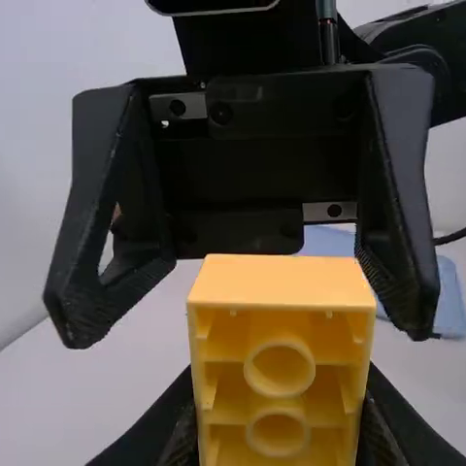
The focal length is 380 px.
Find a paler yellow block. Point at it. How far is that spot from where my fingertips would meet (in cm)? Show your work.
Where the fingertips would meet: pixel (279, 374), depth ≈ 9.5 cm
Paler yellow block: pixel (281, 324), depth ≈ 6.8 cm
Ahead = object depth − fingertip depth = 6.8 − 9.5 = -2.7 cm
Right of the fingertips ≈ 0.0 cm
Down from the fingertips ≈ -1.9 cm
Total distance = √(ahead² + right² + down²) = √((-2.7)² + 0.0² + (-1.9)²) = 3.3 cm
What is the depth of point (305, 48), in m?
0.135
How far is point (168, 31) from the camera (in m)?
0.663
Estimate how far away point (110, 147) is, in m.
0.101
